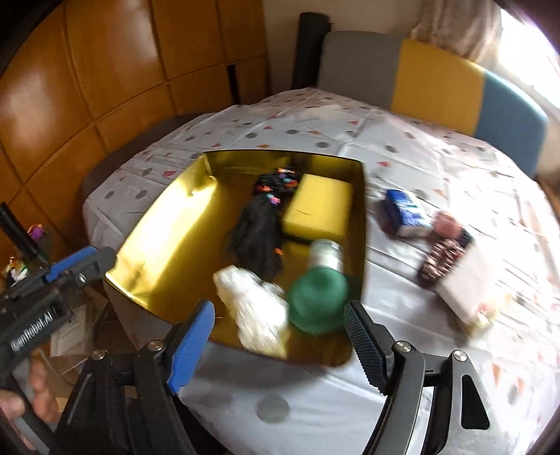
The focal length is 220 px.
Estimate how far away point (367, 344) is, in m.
0.080
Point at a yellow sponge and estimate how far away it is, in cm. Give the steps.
Location: (318, 206)
Edge pixels: (290, 203), (349, 214)
Size in pixels = sqrt((349 - 290)**2 + (214 - 203)**2) = 60 px
Physical size ~ 7.3 cm
Distance from the camera = focal length * physical size / size in pixels = 220 * 7.3 / 60 = 26.8 cm
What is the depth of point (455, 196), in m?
0.317
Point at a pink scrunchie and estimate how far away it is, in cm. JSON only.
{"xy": [448, 220], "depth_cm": 24.0}
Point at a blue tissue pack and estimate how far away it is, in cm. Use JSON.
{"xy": [406, 210], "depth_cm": 25.6}
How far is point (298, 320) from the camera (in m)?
0.190
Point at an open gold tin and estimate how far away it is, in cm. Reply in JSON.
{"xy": [168, 224], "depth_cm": 30.3}
